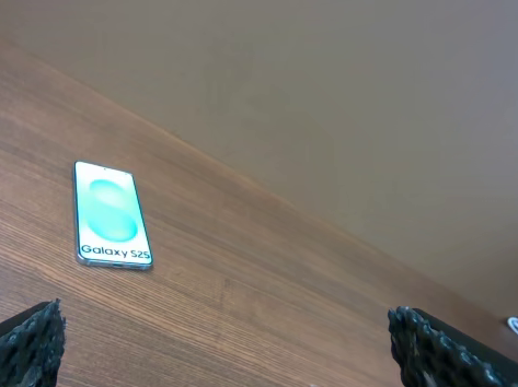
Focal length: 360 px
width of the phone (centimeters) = 6.8
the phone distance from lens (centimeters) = 34.0
